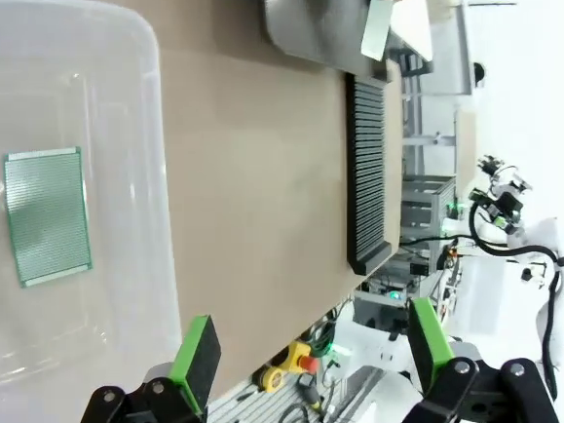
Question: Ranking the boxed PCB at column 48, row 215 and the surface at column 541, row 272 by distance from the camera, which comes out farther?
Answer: I think the surface at column 541, row 272.

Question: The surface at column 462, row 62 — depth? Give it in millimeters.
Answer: Approximately 3049 mm.

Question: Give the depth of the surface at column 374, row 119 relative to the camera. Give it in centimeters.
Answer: Depth: 81.4 cm.

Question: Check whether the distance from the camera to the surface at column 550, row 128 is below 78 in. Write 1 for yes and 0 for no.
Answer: 0

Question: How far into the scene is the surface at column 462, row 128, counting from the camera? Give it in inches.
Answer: It's 89.2 in away.

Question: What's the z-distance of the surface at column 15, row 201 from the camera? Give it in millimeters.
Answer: About 251 mm from the camera.

